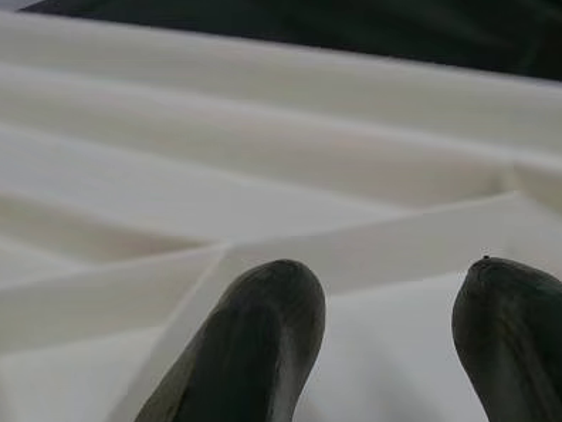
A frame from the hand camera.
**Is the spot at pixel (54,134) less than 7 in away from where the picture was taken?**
no

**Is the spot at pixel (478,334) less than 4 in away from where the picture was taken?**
yes

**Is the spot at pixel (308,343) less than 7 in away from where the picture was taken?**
yes

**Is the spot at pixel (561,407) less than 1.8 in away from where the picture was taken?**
no

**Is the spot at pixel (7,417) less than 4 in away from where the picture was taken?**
no

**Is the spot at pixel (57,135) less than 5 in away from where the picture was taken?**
no

